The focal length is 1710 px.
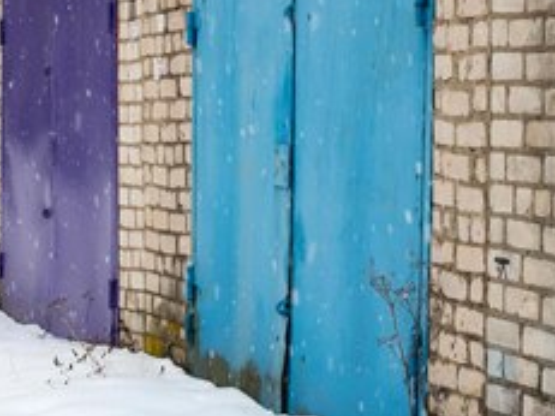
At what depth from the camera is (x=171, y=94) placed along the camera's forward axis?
28.6 ft

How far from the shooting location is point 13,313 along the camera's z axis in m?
11.2

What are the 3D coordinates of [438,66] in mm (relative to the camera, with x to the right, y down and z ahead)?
(602, -530, 6386)

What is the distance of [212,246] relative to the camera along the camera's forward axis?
325 inches

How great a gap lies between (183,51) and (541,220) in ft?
10.4

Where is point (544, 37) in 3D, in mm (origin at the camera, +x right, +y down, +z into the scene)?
(905, -579, 5795)

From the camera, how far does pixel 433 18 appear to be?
252 inches

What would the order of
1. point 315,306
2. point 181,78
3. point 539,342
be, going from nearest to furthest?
point 539,342 → point 315,306 → point 181,78

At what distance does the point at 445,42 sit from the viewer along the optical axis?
6.33m

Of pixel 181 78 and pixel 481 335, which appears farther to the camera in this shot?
pixel 181 78

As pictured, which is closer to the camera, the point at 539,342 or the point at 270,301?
the point at 539,342

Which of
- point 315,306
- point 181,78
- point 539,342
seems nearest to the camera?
point 539,342

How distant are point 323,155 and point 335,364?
871 mm

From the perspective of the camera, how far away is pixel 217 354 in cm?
822

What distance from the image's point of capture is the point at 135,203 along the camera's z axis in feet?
30.1

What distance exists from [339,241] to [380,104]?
2.07 ft

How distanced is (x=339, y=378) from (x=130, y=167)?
2.57 m

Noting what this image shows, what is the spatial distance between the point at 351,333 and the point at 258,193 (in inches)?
41.9

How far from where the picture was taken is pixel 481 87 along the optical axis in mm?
6107

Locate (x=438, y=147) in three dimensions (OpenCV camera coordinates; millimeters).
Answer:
(604, -226, 6421)

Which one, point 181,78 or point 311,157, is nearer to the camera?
point 311,157

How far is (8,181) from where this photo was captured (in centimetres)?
1121

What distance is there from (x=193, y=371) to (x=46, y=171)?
2.45 metres
